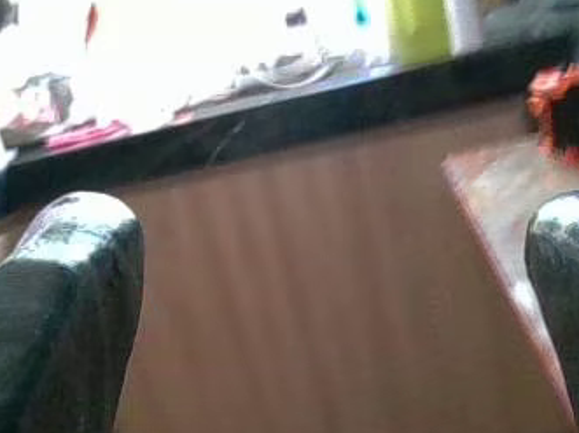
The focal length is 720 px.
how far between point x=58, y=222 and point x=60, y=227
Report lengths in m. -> about 0.003 m
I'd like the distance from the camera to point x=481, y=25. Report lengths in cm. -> about 118.6 cm
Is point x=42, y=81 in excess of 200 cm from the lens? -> no
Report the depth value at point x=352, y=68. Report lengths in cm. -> about 146.7 cm
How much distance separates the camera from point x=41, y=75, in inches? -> about 61.3 in
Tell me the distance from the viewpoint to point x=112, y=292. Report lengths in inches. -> about 3.3 in
